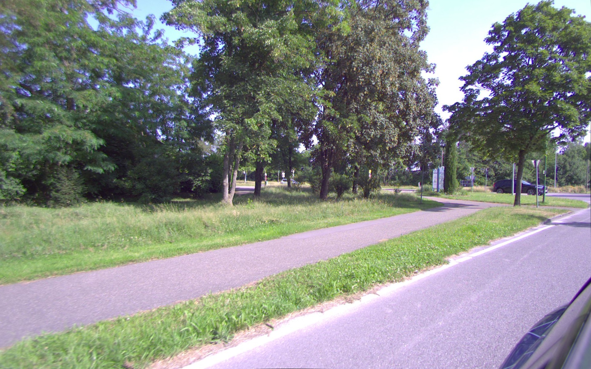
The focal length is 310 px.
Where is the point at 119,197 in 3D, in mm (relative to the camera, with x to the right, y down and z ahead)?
(-10878, 1002, 19341)

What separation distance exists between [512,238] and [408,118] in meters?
7.87

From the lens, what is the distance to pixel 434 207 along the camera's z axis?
1691cm

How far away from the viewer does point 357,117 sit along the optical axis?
13707 millimetres

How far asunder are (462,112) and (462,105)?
141cm

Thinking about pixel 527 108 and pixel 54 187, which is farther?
pixel 527 108

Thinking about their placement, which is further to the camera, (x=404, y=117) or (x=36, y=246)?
(x=404, y=117)

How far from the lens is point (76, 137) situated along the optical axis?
504 inches

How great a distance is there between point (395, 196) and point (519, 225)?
10.5 meters

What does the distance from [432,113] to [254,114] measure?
10.5 metres

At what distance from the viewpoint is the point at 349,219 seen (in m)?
11.3

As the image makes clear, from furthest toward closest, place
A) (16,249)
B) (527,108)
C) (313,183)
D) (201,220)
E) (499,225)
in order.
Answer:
1. (313,183)
2. (527,108)
3. (499,225)
4. (201,220)
5. (16,249)

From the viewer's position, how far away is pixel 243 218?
31.4 ft

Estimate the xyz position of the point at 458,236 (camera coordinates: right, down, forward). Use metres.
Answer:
(4.47, 1.42, 8.17)

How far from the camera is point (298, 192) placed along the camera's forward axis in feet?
84.9

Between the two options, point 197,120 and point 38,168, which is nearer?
point 38,168

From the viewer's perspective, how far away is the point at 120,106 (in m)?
15.6

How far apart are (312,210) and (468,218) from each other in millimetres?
5873

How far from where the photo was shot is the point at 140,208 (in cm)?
1363

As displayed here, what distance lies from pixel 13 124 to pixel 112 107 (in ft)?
13.0

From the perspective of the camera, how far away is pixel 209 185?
20.3 m

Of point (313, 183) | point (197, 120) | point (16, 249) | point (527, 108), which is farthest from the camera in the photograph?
point (313, 183)

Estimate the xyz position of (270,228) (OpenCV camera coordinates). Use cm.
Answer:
(-63, 135, 905)
